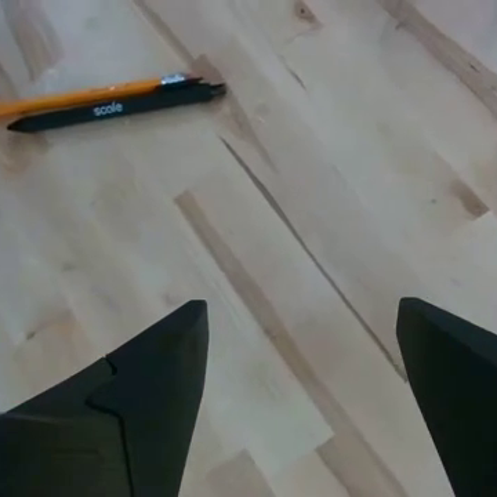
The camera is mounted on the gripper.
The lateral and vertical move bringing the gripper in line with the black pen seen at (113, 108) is 10.4 centimetres left and 3.9 centimetres up.
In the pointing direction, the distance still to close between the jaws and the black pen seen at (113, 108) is 18.5 centimetres.
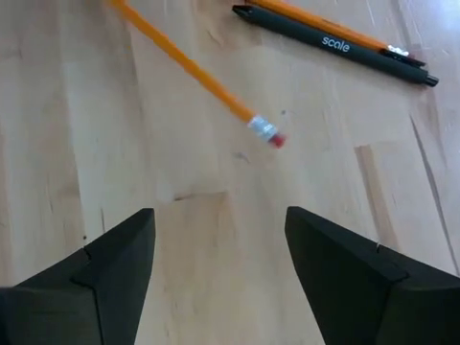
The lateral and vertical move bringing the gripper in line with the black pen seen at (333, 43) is 7.9 centimetres right and 6.3 centimetres up.
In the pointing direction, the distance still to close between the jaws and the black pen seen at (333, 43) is 12.4 centimetres.
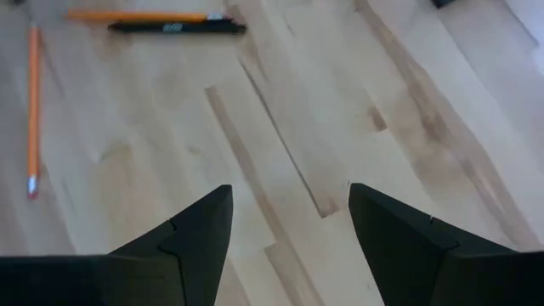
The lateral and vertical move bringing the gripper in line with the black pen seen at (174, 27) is 10.4 centimetres left and 7.5 centimetres up.
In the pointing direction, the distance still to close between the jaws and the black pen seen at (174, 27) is 19.6 centimetres.
